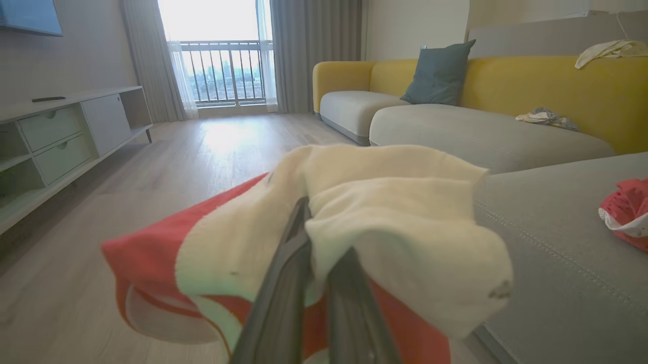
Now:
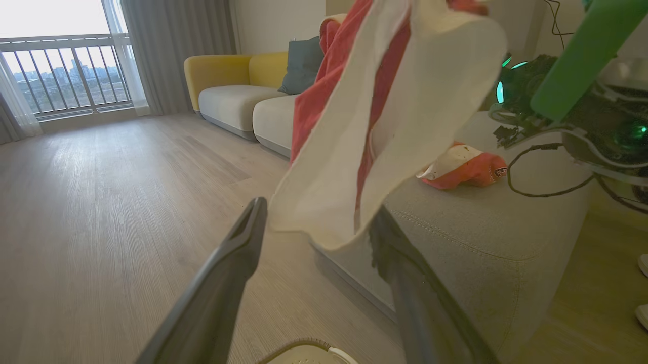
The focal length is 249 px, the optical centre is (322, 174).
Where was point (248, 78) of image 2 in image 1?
[369, 84]
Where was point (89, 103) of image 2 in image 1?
[234, 97]
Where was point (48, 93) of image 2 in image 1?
[207, 85]
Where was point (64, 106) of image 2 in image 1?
[216, 97]
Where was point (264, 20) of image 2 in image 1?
[392, 28]
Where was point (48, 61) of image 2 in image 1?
[211, 60]
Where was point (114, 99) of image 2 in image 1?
[252, 95]
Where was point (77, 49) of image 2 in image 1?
[232, 52]
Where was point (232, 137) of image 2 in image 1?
[345, 140]
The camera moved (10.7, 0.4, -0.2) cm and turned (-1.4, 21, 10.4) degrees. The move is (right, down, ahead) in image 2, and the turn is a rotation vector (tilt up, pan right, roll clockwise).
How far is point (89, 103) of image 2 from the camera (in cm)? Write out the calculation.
Match in image 1: (234, 97)
Lens distortion: too large to triangulate
Estimated depth: about 258.0 cm
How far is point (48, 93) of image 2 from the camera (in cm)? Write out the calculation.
Match in image 1: (207, 85)
Lens distortion: too large to triangulate
Estimated depth: about 233.5 cm
